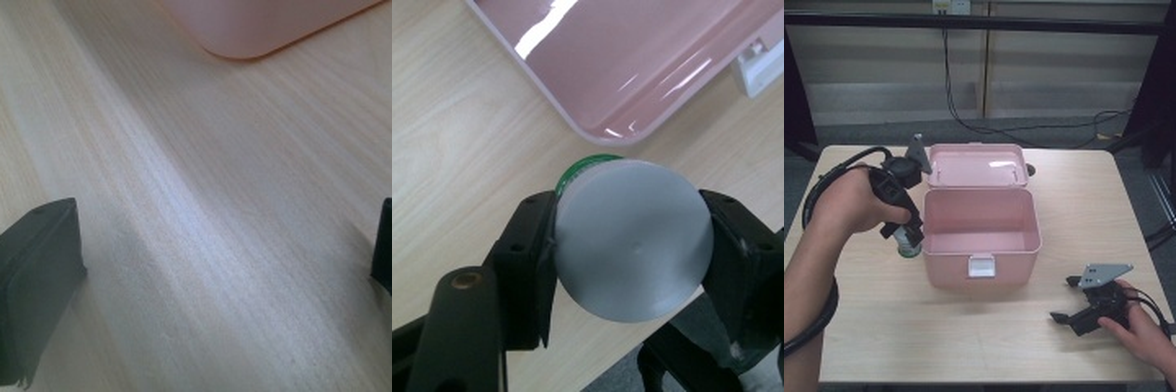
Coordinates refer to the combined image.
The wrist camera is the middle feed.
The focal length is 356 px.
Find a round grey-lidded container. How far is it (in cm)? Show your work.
Pixel: (631, 241)
Endpoints: (552, 228), (711, 254)
Span in pixels = sqrt((711 - 552)^2 + (254 - 228)^2) = 161 px
True span ≈ 4.1 cm
Distance = focal length * true span / span in pixels = 356 * 4.1 / 161 = 9.1 cm
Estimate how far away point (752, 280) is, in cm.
7.3
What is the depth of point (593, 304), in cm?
9.0
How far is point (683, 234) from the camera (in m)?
0.09
